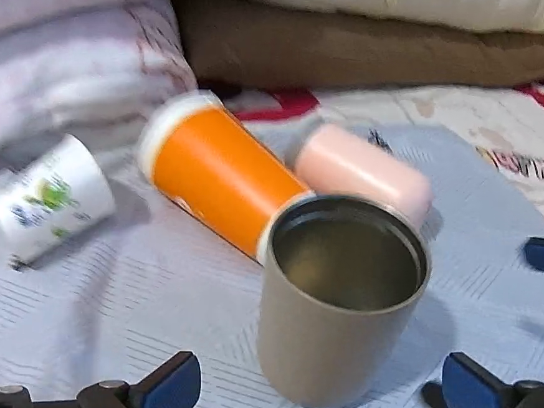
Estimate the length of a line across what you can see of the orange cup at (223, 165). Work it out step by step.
Actual size ≈ 7.0 cm
Edge pixels: (186, 210), (250, 134)
Size in pixels = √((250 − 186)² + (210 − 134)²) = 99 px
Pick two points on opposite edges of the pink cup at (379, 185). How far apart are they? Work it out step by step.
Actual size ≈ 10.7 cm
Edge pixels: (302, 146), (428, 210)
Size in pixels = √((428 − 302)² + (210 − 146)²) = 141 px
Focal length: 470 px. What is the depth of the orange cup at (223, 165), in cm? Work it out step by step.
Depth = focal length × actual size / size in pixels = 470 × 7.0 / 99 = 33.2 cm
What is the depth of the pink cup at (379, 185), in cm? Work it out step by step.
Depth = focal length × actual size / size in pixels = 470 × 10.7 / 141 = 35.7 cm
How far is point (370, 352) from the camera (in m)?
0.212
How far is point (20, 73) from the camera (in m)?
0.302
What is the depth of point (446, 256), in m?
0.364
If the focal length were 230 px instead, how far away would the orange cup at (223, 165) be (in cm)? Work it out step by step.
Depth = focal length × actual size / size in pixels = 230 × 7.0 / 99 = 16.3 cm
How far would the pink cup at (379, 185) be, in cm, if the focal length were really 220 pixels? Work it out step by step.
Depth = focal length × actual size / size in pixels = 220 × 10.7 / 141 = 16.7 cm
